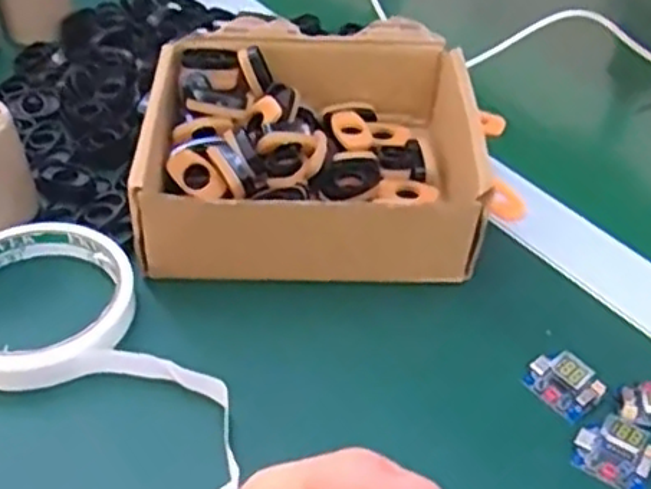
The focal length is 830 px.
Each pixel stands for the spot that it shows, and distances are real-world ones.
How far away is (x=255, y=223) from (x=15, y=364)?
0.120 metres

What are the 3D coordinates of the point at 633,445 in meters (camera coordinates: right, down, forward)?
(0.122, 0.079, 0.331)

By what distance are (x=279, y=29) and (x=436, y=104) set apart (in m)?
0.101

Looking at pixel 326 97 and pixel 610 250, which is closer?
pixel 610 250

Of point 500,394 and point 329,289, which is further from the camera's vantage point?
point 329,289

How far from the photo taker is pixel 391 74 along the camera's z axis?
0.484m

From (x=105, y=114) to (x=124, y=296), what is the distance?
15.0 centimetres

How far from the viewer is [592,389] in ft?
1.167

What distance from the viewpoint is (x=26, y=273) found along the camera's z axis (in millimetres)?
411

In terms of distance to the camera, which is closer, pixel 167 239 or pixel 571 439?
pixel 571 439

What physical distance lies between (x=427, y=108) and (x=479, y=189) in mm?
130

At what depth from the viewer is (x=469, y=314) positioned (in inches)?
15.68

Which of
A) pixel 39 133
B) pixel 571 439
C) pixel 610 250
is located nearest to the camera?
pixel 571 439

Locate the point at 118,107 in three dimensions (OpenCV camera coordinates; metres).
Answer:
(-0.123, -0.082, 0.489)

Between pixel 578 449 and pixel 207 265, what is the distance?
18.6 cm

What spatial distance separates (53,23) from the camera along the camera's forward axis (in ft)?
1.853

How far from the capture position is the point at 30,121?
0.491 meters

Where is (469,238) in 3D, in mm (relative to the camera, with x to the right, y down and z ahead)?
(68, -3, 393)

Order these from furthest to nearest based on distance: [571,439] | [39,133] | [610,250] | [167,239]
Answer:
[39,133] → [610,250] → [167,239] → [571,439]

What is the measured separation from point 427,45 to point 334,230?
0.155 meters

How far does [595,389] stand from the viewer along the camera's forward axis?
1.168 ft

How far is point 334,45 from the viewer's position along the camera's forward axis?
47.6 centimetres

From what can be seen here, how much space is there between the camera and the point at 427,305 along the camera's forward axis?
0.402m
